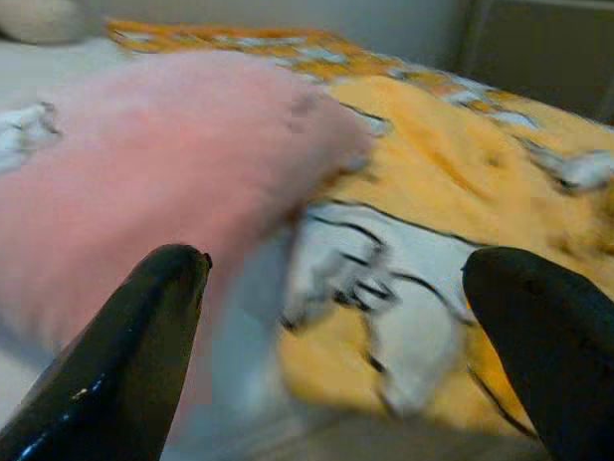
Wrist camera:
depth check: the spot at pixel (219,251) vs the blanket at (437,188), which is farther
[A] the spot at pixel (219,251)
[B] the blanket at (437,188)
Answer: B
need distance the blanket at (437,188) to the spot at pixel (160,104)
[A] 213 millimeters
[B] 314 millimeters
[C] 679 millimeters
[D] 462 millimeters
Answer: B
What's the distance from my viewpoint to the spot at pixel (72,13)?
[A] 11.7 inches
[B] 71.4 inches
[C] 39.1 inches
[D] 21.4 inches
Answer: C
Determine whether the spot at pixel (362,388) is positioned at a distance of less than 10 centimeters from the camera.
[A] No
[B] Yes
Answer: A
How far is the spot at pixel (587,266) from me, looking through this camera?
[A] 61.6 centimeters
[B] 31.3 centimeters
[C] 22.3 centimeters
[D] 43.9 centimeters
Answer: D
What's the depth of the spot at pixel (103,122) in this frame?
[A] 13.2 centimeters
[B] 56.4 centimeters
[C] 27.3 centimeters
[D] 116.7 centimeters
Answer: C
